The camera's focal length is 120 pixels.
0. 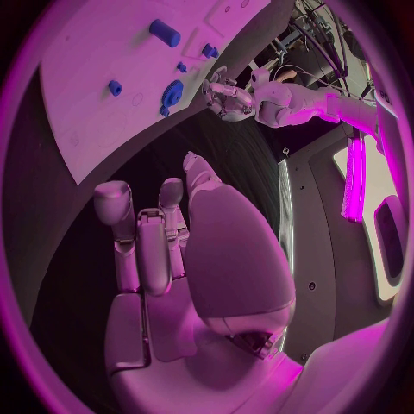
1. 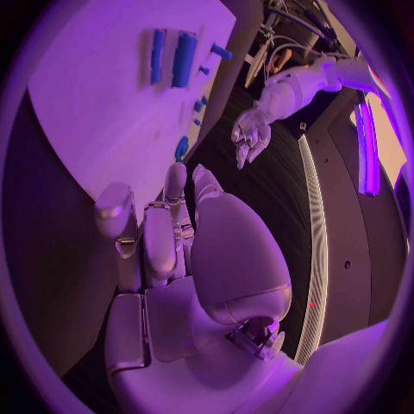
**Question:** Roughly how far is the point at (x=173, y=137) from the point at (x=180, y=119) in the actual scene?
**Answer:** 0.04 metres

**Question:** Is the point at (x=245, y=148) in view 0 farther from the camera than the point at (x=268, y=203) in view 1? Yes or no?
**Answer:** yes

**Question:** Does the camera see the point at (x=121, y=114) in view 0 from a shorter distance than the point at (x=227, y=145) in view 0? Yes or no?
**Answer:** yes

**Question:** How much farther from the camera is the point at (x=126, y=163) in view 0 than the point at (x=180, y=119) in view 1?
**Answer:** 0.05 metres

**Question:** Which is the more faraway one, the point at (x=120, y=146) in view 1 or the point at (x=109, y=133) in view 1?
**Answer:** the point at (x=120, y=146) in view 1

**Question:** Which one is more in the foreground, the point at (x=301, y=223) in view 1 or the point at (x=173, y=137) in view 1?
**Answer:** the point at (x=173, y=137) in view 1

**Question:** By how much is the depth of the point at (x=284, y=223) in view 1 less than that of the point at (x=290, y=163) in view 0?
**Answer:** 1.26 metres

